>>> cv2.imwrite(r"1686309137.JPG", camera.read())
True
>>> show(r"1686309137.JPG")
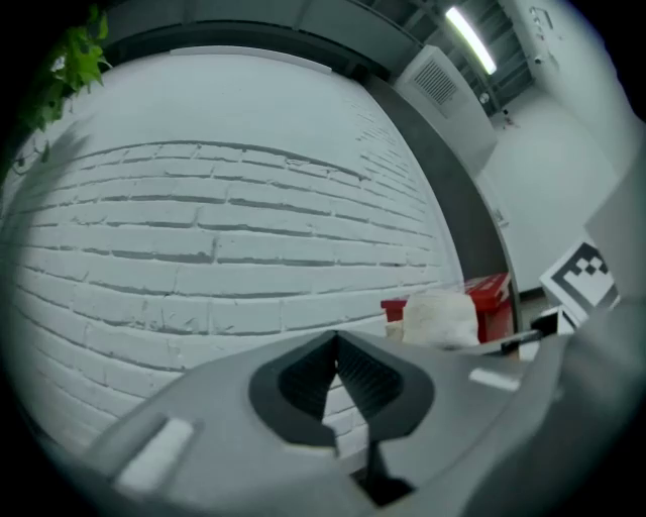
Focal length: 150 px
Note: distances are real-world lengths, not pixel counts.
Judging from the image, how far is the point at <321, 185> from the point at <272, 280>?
10.9 inches

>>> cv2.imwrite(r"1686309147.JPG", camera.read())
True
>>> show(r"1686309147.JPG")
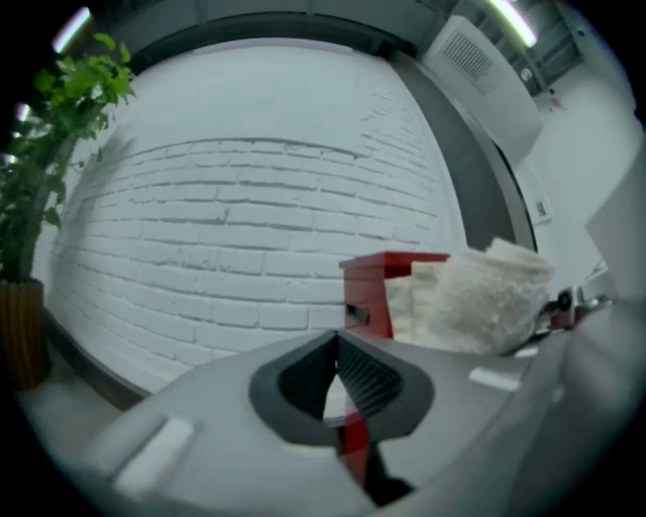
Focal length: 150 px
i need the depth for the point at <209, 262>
12.9 inches

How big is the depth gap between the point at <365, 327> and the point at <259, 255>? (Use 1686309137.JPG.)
2.0 inches

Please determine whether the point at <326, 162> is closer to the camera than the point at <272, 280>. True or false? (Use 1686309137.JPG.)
false

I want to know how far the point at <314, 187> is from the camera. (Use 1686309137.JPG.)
14.6 inches

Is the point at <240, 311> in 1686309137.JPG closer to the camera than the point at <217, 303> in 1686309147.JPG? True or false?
true

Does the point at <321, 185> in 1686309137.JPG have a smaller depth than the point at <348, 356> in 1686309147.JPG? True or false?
false

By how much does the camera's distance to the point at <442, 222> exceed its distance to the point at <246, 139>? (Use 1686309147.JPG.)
4.7 inches

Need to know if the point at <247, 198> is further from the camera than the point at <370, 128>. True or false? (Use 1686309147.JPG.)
false

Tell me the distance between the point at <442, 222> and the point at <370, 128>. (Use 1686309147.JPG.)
19.7 inches

